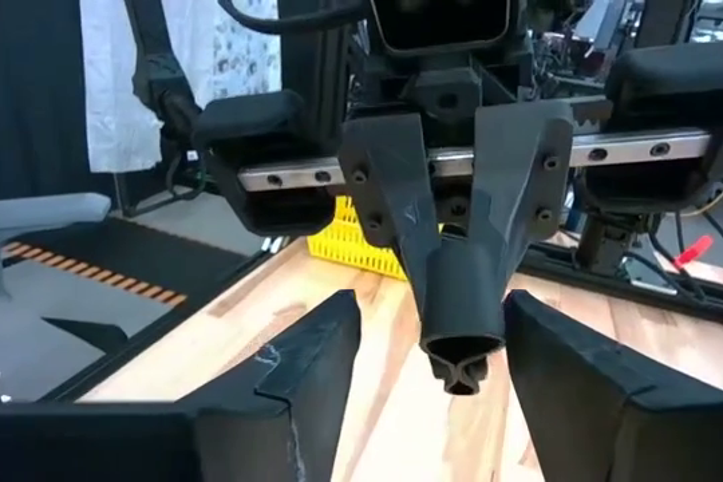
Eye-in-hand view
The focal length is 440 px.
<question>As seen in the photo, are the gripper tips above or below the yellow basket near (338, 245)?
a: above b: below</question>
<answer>b</answer>
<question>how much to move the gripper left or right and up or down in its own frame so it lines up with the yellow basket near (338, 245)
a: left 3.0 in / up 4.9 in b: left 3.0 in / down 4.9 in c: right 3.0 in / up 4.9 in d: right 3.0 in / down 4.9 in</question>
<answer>b</answer>
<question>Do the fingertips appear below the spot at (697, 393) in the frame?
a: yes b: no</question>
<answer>b</answer>
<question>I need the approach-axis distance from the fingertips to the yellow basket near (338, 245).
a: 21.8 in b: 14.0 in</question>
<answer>b</answer>
